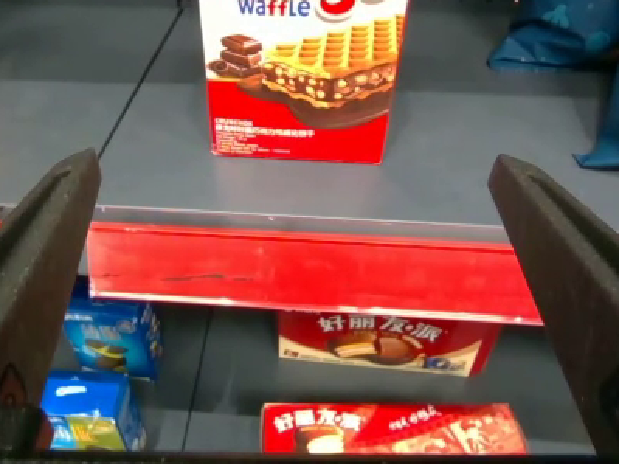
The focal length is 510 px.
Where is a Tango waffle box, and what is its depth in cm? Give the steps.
Position in the image: (303, 31)
Edges: (202, 34), (402, 34)
Apparent span = 402 − 202 = 200 px
True span ≈ 10.8 cm
Depth = focal length × true span / apparent span = 510 × 10.8 / 200 = 27.5 cm
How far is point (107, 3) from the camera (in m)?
0.509
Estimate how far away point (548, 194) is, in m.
0.107
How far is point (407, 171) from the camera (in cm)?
29.7
